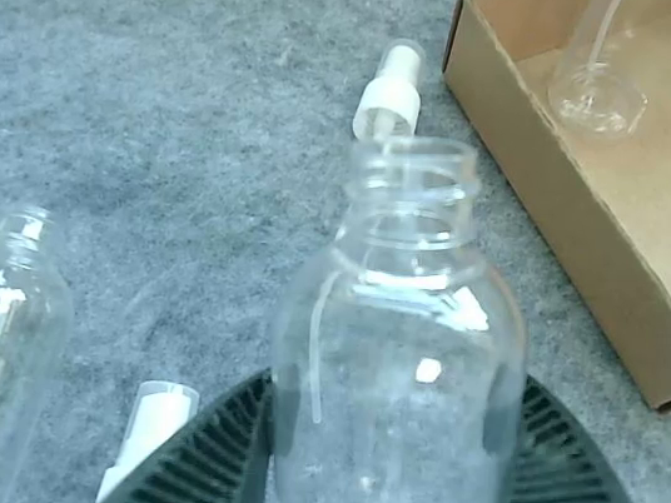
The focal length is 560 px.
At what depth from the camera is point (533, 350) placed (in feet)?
0.591

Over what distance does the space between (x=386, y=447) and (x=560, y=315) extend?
102mm

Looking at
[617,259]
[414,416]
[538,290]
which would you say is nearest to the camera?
[414,416]

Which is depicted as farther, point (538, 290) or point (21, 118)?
point (21, 118)

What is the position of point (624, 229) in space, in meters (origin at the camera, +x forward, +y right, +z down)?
(0.154, 0.079, -0.006)

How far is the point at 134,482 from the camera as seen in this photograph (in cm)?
8.7

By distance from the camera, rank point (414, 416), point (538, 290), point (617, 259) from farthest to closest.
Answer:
point (538, 290), point (617, 259), point (414, 416)

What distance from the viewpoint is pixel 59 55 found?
0.239m

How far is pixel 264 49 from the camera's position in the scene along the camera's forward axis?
9.56 inches

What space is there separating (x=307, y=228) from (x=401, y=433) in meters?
0.105

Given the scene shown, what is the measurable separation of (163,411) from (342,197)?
96mm

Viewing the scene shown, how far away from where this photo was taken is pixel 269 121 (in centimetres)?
22.4

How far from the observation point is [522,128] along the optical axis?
18.6 cm

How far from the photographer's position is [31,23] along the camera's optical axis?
0.248 meters

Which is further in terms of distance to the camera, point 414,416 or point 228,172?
point 228,172

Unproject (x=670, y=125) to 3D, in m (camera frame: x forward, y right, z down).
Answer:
(0.222, 0.132, -0.050)

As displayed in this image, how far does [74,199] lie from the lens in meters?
0.206

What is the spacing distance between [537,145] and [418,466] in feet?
0.380

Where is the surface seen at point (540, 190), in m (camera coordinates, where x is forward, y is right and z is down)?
(0.188, 0.068, -0.020)

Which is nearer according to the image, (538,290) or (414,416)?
(414,416)

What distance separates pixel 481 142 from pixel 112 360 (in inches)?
6.06

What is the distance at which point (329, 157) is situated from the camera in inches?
8.52

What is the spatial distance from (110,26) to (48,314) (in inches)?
5.20
